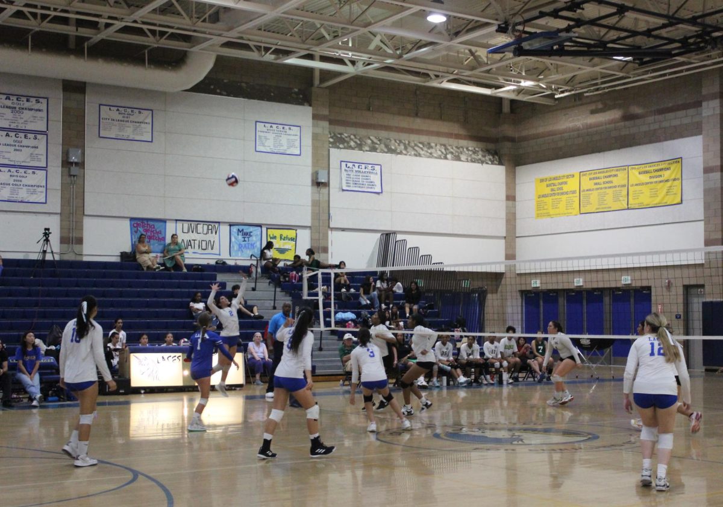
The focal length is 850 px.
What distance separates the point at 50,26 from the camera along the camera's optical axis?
2111 cm

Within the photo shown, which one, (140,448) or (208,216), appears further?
(208,216)

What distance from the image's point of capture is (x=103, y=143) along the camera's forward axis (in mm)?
23922

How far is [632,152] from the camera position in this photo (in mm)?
27391

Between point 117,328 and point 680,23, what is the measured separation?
49.3 feet

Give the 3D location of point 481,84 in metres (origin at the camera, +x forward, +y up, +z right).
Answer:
(29.84, 5.92, 4.19)

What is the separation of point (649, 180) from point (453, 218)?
6663 mm

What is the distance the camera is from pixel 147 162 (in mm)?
24641

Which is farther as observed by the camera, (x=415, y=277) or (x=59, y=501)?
(x=415, y=277)

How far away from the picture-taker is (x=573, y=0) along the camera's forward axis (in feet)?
63.1

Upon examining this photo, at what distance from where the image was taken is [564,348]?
51.8 ft

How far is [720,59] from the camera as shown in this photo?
23.3m

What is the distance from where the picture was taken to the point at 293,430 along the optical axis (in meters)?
12.1

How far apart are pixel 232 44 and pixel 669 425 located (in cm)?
2050

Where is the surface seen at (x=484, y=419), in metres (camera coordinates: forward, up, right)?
(13.20, -2.57, 1.91)

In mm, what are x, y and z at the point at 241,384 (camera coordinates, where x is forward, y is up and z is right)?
(19125, -2952, -2688)

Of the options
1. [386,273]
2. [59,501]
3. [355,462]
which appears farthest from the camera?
[386,273]

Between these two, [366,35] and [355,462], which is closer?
[355,462]

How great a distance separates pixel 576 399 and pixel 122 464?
33.4 ft

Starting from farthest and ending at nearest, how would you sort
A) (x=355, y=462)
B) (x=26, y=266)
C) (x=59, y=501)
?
(x=26, y=266), (x=355, y=462), (x=59, y=501)

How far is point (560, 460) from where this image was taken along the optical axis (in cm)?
930

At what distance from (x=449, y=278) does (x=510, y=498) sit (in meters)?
22.0

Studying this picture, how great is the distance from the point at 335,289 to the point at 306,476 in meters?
16.4
